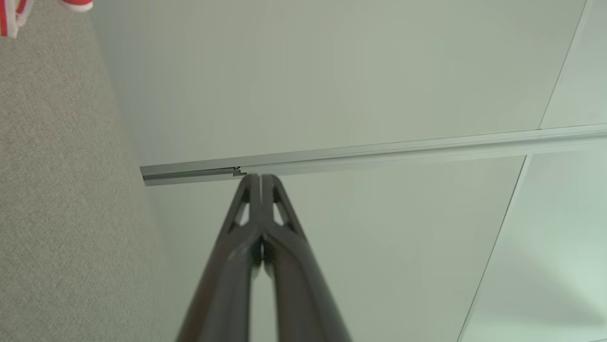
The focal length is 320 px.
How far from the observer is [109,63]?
590mm

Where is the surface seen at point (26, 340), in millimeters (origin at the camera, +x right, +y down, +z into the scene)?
(-174, 108, 179)

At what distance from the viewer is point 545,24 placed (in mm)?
706

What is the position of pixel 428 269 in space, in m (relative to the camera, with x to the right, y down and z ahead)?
(0.406, 0.322, 1.102)

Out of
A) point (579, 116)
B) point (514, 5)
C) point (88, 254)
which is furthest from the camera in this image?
point (579, 116)

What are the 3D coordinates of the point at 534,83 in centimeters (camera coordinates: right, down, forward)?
(54.0, -20.7, 78.6)

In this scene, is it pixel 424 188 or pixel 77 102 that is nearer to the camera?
pixel 77 102

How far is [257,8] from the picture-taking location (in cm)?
59.5

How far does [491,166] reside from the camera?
910 mm

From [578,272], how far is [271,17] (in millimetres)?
1421

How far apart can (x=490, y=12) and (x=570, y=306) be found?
1316 millimetres

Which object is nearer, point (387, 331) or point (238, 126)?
point (238, 126)

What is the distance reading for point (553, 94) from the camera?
81.0cm

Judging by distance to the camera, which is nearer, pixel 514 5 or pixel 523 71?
pixel 514 5

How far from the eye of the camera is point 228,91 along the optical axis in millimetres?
672

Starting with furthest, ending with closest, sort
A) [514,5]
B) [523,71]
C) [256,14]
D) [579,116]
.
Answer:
[579,116], [523,71], [514,5], [256,14]

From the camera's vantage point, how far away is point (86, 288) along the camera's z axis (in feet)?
0.819

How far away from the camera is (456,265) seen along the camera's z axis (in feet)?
3.657

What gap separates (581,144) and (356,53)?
675mm

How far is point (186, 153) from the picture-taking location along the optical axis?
0.734 m

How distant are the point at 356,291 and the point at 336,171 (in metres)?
0.502

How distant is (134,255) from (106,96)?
19.1 centimetres

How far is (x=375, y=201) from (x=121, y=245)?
2.323 feet
